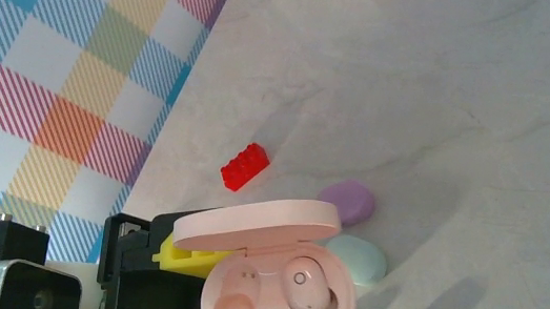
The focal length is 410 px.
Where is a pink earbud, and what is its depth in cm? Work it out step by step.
Location: (305, 283)
Endpoints: (284, 292), (326, 280)
Span in pixels = √((326 − 284)² + (292 − 280)²) = 44 px
True span ≈ 1.6 cm
Distance = focal length × true span / span in pixels = 410 × 1.6 / 44 = 14.9 cm
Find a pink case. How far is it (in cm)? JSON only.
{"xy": [267, 233], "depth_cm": 13.5}
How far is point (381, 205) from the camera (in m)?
0.41
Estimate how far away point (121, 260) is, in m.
0.19
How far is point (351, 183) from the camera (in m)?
0.41
